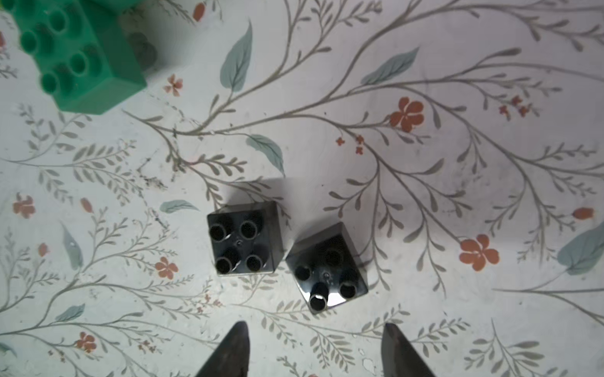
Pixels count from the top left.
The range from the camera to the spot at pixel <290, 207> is 0.148 m.
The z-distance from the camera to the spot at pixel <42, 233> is 0.183 m.
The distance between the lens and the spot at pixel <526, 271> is 0.130 m.
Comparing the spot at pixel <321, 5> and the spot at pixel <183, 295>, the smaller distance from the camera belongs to the spot at pixel <321, 5>.
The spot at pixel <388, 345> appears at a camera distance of 0.087 m.
